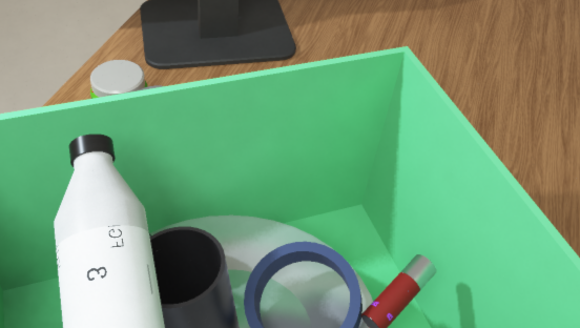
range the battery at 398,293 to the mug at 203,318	15.8 cm
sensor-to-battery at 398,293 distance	47.8 cm
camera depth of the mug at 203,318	41.3 cm
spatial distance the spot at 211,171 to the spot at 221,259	15.4 cm
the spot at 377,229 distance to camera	66.7 cm
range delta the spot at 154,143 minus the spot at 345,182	-14.3 cm
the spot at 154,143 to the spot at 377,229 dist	27.9 cm
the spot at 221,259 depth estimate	42.1 cm
